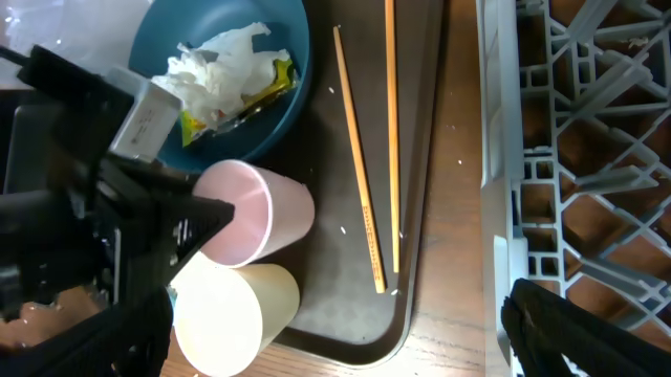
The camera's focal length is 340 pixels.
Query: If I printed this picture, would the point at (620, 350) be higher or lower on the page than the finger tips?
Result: Lower
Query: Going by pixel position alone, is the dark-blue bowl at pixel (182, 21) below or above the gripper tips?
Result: Above
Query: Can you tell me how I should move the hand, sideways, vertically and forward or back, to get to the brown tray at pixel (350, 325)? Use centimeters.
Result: Right: 1.5 cm, down: 15.8 cm, forward: 14.4 cm
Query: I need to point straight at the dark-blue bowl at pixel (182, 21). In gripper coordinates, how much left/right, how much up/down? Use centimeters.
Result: Left: 15.4 cm, up: 8.2 cm
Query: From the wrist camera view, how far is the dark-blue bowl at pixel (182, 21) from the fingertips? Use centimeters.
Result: Approximately 35.5 cm
